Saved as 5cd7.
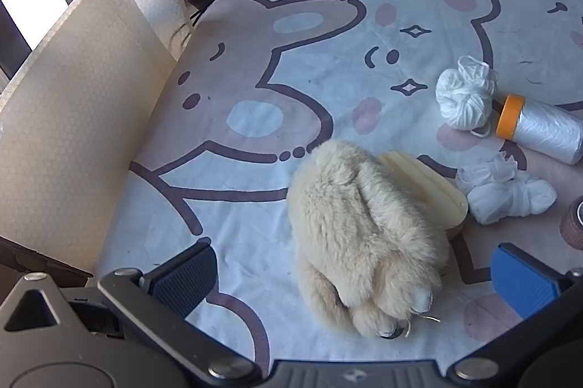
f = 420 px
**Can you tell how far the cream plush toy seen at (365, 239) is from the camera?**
26.6 cm

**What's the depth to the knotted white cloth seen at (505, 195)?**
31.2 cm

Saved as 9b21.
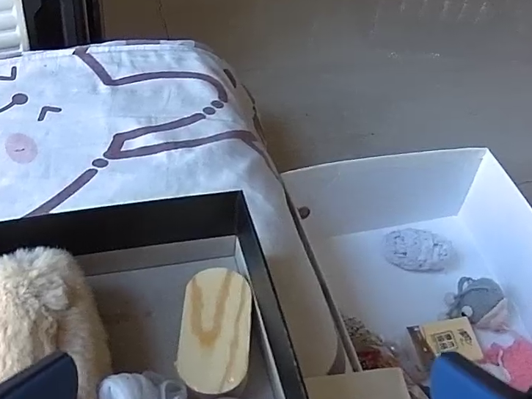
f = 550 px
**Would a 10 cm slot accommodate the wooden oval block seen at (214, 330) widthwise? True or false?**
True

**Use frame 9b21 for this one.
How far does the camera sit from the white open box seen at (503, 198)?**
57.8 cm

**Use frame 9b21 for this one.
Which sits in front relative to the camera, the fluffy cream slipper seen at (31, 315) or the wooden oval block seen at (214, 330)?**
The fluffy cream slipper

